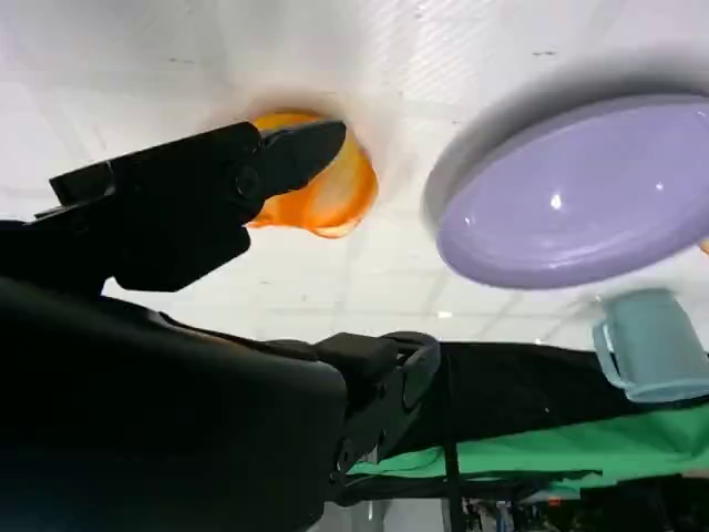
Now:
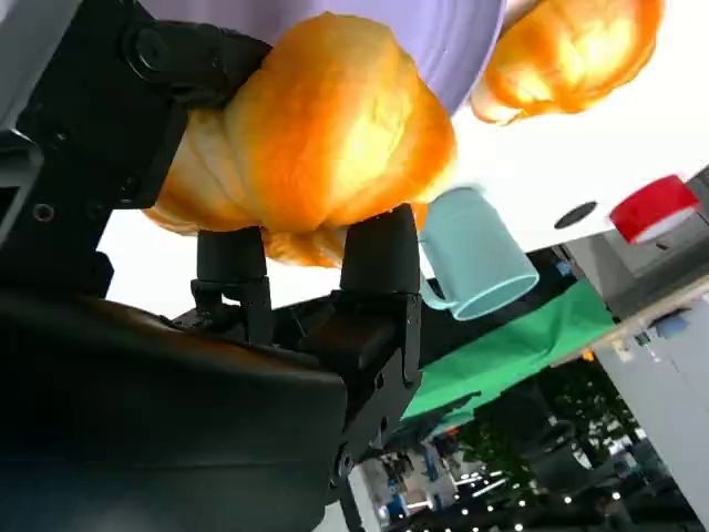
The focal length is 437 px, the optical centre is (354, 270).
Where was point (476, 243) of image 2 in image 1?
[664, 339]
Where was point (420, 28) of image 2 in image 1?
[680, 191]
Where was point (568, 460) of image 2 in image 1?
out of view
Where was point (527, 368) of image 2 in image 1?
[661, 466]
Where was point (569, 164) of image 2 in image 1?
out of view
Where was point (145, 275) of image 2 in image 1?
[401, 300]
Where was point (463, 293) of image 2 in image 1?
[642, 378]
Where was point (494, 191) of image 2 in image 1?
[688, 296]
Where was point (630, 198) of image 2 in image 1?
out of view
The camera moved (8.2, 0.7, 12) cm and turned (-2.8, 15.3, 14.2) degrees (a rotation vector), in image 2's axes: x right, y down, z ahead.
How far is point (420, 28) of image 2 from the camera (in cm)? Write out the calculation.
Match in image 1: (680, 191)
Lens distortion: small
Without the rotation = (680, 191) rotated by (2.8, -15.3, -14.2) degrees = (503, 126)
Parallax in y = 126 − 28 = 98 px
Pixels from centre = 126 − 270 = -144 px
Depth = (focal length × move down − pixels from centre × move ahead) ÷ parallax = (437 × 0.7 − (-144) × 12) ÷ 98 = (305.9 − (-1728)) ÷ 98 = 2033.9 ÷ 98 = 20.8 cm
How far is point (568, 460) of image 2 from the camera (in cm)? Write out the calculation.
Match in image 1: out of view, so can't triangulate
Estimated depth ≈ 233.3 cm
